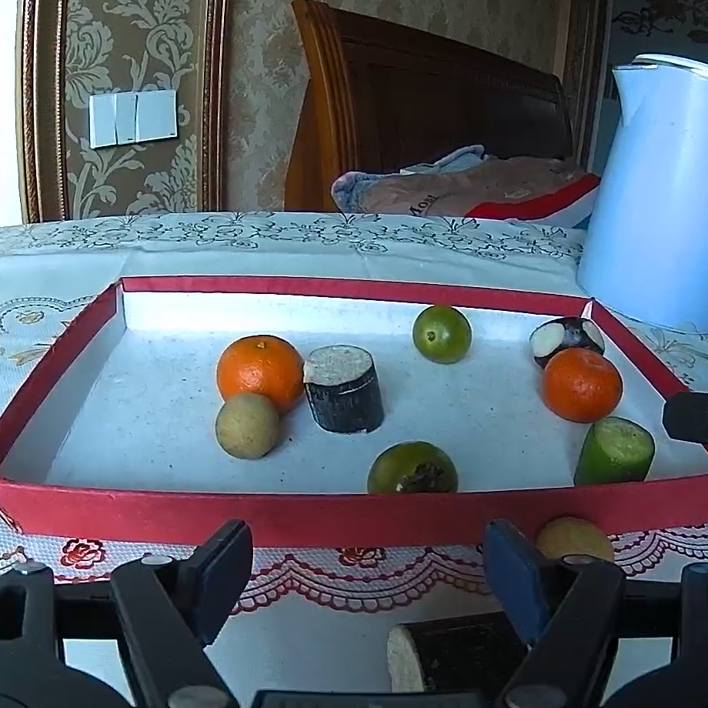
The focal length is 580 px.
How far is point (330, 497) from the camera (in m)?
0.189
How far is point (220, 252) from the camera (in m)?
0.481
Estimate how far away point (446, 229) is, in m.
0.630
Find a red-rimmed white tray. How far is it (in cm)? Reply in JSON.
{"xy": [103, 449], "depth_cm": 24.4}
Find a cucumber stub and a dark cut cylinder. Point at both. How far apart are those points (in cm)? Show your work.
Cucumber stub: pixel (616, 452), depth ~ 23.0 cm
Dark cut cylinder: pixel (342, 382), depth ~ 25.5 cm
Gap in the image plane ~ 12.1 cm
Depth gap = 25.5 - 23.0 = 2.5 cm
Distance = sqrt(gap in the image plane**2 + depth gap**2) = sqrt(12.1**2 + 2.5**2) = 12.4 cm
